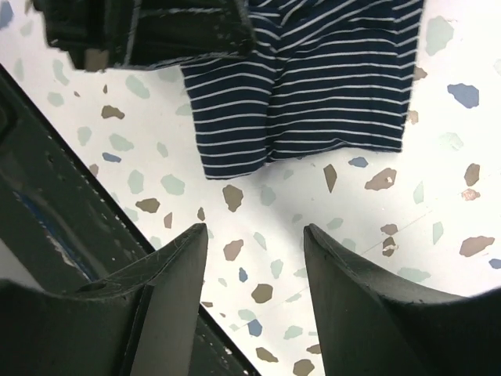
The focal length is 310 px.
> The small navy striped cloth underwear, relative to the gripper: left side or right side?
Right.
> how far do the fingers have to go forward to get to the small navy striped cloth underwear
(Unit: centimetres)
8.5 cm.
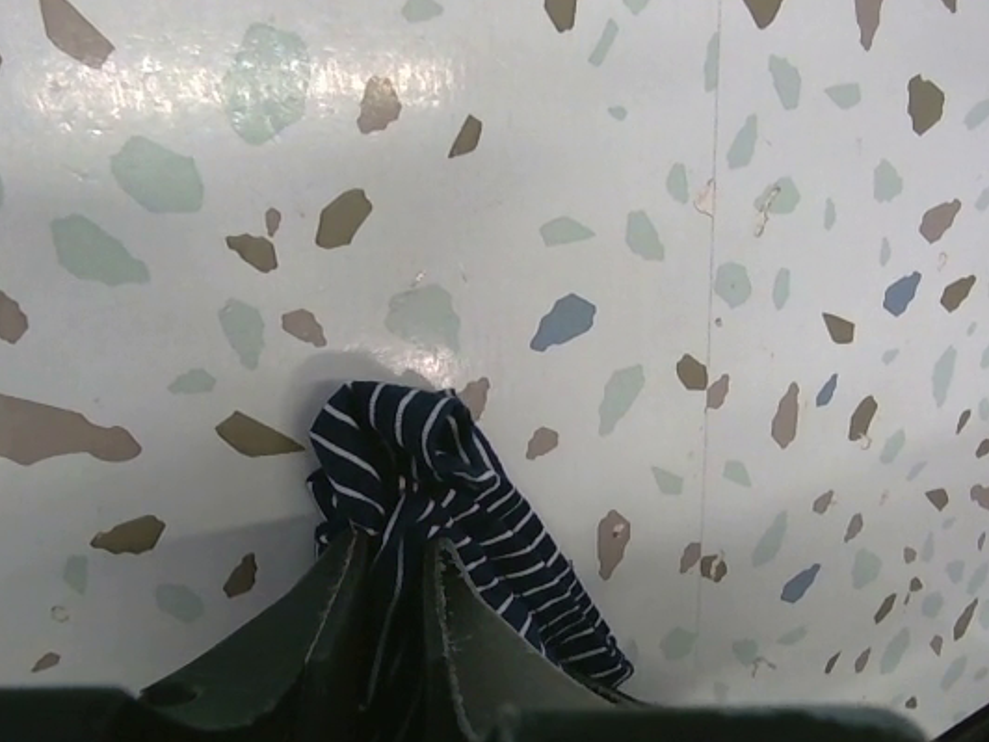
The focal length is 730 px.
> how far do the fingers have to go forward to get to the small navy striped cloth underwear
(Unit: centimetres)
1.4 cm.
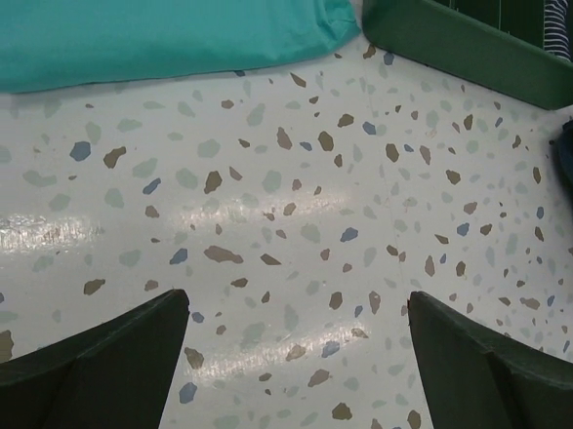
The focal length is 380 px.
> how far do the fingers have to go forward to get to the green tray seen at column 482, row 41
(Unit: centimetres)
28.1 cm.
